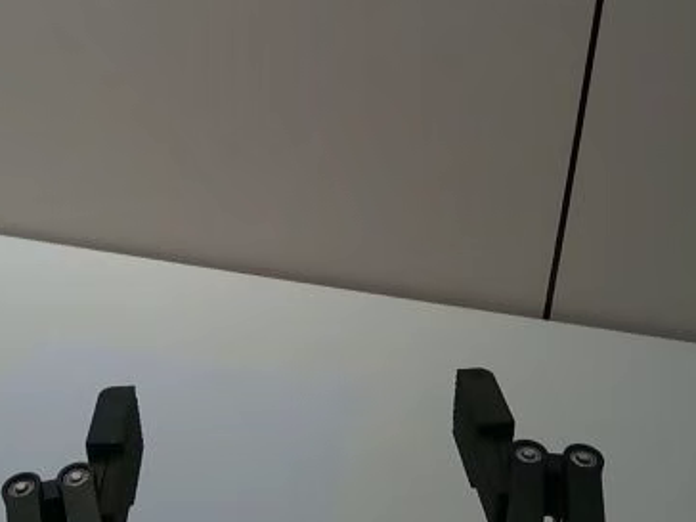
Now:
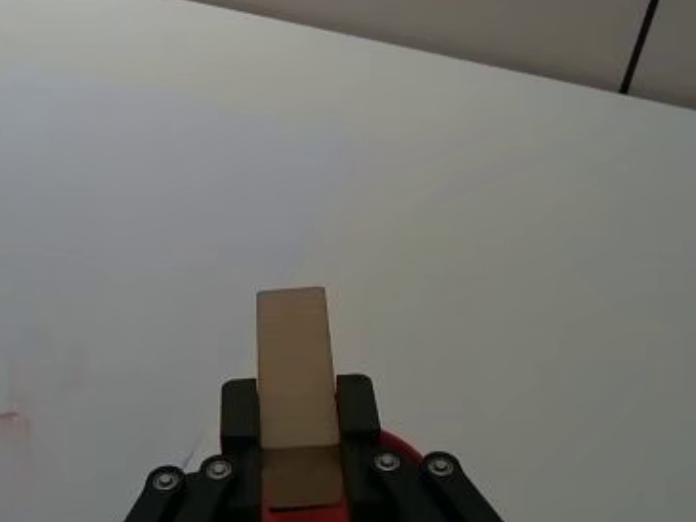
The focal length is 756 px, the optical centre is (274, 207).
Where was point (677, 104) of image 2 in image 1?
[593, 324]
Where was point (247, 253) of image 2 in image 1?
[260, 514]
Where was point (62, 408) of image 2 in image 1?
out of view
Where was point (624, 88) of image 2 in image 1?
[546, 314]
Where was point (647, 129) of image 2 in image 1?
[573, 352]
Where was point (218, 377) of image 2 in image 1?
out of view
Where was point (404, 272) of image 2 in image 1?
[397, 517]
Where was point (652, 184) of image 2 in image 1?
[587, 406]
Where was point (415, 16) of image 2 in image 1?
[365, 265]
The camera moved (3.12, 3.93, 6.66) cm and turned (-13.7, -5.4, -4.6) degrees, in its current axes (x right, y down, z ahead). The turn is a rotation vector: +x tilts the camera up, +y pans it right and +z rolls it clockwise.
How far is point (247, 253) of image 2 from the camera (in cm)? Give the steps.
Same point in image 1: (260, 514)
Lens distortion: small
With the camera's turn undone = (260, 514) rotated by (13.7, 5.4, 4.6) degrees = (314, 320)
Parallax in x = 314 - 247 = 67 px
Pixels from centre = 314 - 274 = 40 px
Depth = (focal length · move right - pixels from centre · move ahead) / parallax = (756 · 3.12 - 40 · 6.66) / 67 = (2358.72 - 266.4) / 67 = 2092.32 / 67 = 31.2 cm
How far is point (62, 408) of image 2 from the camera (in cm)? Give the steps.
Same point in image 1: out of view, so can't triangulate
Depth by eye ≈ 25.0 cm
